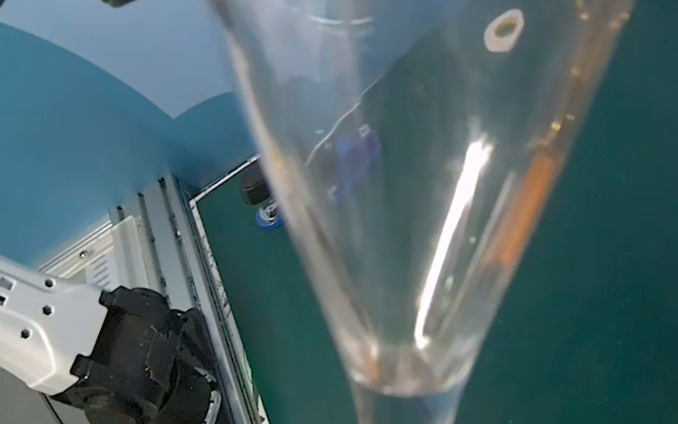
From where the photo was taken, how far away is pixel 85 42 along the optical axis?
64.3 centimetres

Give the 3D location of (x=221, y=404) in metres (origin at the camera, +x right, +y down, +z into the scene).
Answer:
(-0.099, 0.155, 0.537)

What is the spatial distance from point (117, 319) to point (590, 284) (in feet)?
1.190

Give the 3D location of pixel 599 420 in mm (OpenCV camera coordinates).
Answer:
(185, 135, 409)

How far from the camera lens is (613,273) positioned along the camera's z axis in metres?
0.460

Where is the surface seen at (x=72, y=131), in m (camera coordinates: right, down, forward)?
(-0.300, -0.089, 0.699)

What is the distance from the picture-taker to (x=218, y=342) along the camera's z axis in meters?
0.583

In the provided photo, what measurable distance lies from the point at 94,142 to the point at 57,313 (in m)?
0.340

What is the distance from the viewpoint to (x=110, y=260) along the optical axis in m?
0.724

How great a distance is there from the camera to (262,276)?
613mm

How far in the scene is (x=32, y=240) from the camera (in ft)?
2.520

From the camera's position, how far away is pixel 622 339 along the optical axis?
430mm

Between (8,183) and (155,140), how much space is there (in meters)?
0.165

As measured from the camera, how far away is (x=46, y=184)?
729 millimetres

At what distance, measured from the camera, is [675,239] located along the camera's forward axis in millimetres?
454
